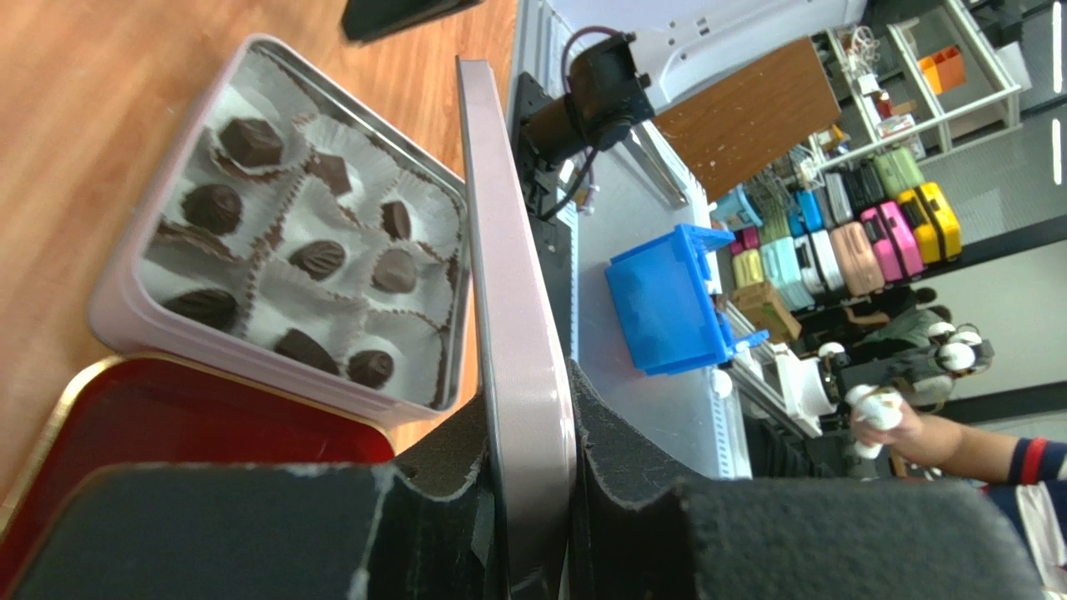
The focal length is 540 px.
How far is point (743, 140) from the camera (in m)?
2.573
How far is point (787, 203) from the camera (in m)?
4.098
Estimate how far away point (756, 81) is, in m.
2.354
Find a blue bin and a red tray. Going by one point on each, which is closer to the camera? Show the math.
Blue bin: pixel (679, 336), depth ≈ 59.7 cm
Red tray: pixel (150, 409), depth ≈ 25.1 cm
Compare the depths: 25.1 < 59.7
Closer to the camera: red tray
